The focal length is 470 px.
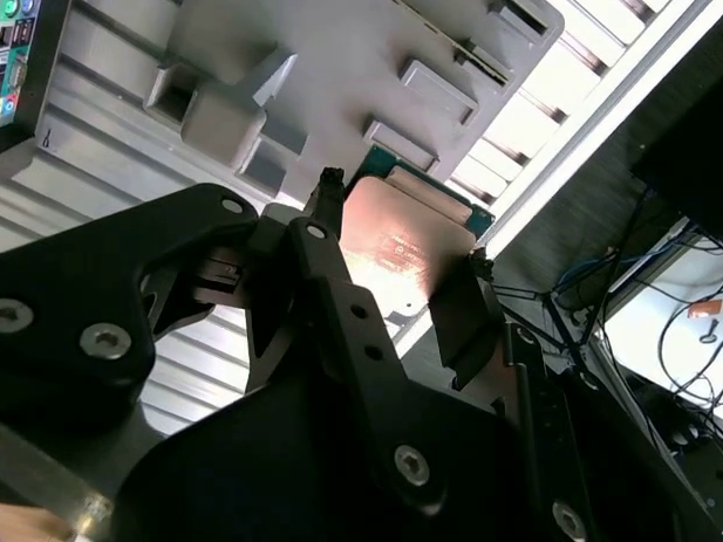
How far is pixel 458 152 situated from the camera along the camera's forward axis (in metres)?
0.348

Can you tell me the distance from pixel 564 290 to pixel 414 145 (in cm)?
111.8

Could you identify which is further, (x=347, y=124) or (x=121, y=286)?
(x=347, y=124)

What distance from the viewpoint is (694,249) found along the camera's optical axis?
3.971 feet

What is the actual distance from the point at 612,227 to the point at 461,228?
54.75 inches

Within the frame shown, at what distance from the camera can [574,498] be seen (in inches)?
2.79

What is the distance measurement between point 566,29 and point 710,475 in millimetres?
1978

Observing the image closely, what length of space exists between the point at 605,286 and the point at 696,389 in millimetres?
689

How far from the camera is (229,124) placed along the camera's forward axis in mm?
199

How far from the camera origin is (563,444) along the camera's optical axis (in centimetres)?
8.1

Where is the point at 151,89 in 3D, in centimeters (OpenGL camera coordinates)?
(-13.1, 11.3, -28.7)

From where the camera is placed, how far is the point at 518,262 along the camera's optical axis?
1.417m

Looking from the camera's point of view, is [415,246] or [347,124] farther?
[347,124]

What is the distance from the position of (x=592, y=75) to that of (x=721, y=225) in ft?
2.770

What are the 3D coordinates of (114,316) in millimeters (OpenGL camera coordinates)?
(-36, -7, -67)

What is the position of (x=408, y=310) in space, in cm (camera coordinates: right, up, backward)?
(1.6, -1.4, -15.9)

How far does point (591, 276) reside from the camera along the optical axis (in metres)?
1.368

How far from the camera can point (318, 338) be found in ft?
0.270

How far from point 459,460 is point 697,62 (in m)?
1.377

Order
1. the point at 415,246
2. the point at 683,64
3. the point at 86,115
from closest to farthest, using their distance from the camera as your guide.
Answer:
1. the point at 415,246
2. the point at 86,115
3. the point at 683,64

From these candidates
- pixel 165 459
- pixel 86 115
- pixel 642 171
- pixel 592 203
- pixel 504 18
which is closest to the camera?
pixel 165 459

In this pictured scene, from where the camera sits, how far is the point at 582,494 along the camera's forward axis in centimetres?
7.2

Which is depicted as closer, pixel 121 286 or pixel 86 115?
pixel 121 286
